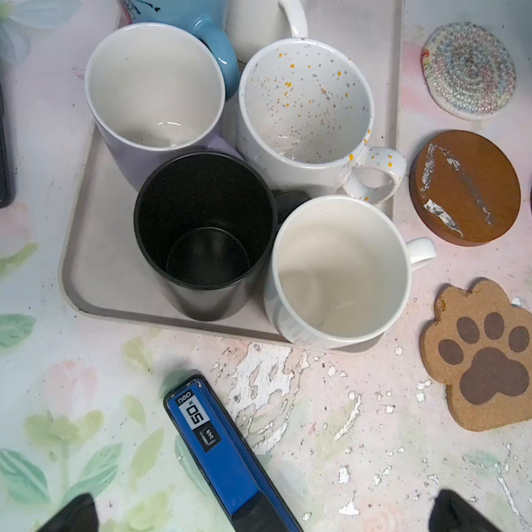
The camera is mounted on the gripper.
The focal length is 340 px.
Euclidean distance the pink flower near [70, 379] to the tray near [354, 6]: 0.44 m.
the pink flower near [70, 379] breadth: 0.04 m.
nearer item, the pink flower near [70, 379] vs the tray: The pink flower.
